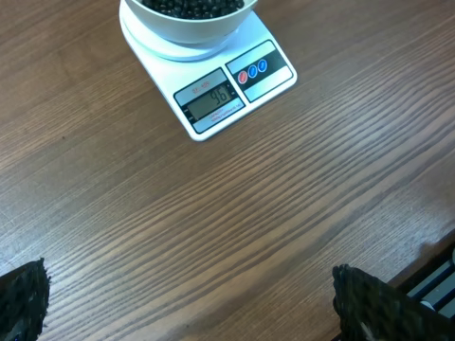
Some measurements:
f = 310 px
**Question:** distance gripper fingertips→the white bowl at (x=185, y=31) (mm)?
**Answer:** 260 mm

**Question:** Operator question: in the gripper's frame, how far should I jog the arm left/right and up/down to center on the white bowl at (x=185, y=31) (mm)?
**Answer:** left: 12 mm, up: 63 mm

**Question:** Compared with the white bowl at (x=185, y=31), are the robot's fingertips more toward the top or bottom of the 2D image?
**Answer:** bottom

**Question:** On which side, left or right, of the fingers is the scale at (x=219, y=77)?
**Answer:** right

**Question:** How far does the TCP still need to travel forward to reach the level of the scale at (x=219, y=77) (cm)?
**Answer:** 29.5 cm

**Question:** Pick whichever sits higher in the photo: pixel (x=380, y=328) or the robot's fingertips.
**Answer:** the robot's fingertips

